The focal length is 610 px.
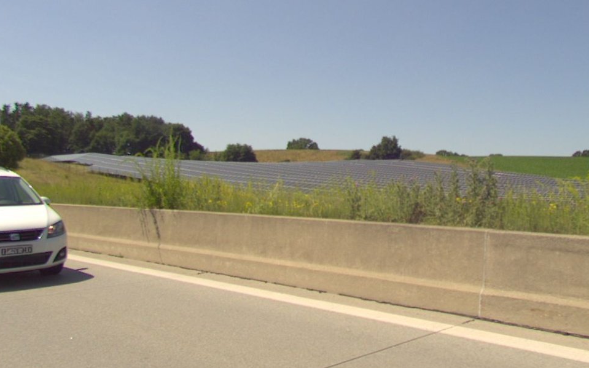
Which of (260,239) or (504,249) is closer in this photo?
(504,249)

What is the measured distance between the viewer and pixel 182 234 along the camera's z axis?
35.5ft

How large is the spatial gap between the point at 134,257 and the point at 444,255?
6.81 meters

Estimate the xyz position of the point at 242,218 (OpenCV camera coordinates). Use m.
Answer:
(-0.78, 0.52, 9.66)

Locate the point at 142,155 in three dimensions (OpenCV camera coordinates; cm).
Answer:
(-271, -51, 1156)

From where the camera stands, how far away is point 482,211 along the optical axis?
682 cm

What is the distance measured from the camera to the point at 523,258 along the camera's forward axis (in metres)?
5.95

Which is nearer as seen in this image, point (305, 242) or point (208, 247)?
point (305, 242)

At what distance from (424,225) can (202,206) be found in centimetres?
467

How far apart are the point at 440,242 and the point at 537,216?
3.70 feet

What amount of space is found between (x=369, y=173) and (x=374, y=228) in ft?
15.3

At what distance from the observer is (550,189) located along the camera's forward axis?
7.91 metres

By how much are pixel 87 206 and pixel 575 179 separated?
34.3 ft

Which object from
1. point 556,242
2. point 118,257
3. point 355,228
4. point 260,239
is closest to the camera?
point 556,242

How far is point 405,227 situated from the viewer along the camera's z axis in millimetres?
7274

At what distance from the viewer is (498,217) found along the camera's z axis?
800 centimetres

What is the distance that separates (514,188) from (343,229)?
2.35 meters

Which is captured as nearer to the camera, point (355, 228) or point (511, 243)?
point (511, 243)

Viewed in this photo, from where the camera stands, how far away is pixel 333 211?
10.3 m

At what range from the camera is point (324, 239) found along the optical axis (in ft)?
26.9

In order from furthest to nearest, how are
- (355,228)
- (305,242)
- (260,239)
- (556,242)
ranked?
(260,239) > (305,242) > (355,228) > (556,242)

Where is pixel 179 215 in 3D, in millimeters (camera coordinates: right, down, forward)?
(-1959, 537, 11062)

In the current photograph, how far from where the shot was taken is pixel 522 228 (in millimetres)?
6688
